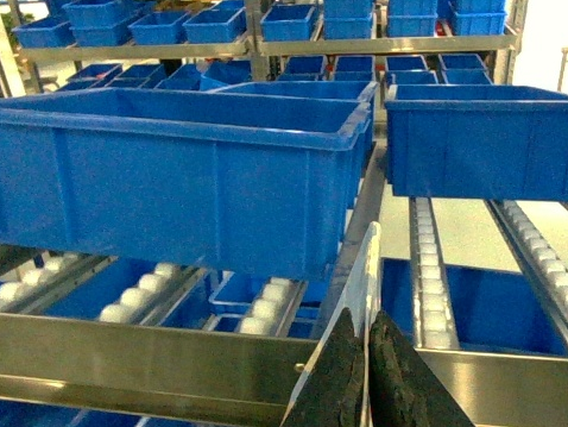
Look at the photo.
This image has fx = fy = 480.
Report the depth value at pixel <333, 213>.
523mm
camera to pixel <435, 311> distance pls
484mm
How far is pixel <137, 233> to pixel <265, 302>?
182mm
How far does pixel <329, 230> lie from the point of view of this shot?
528mm
How far off is pixel <99, 177> from whoever took this picture?
566mm
How far does pixel <265, 302> lie from the point of view of this shot?
508mm
Distance of pixel <137, 233> from the lens?
577mm
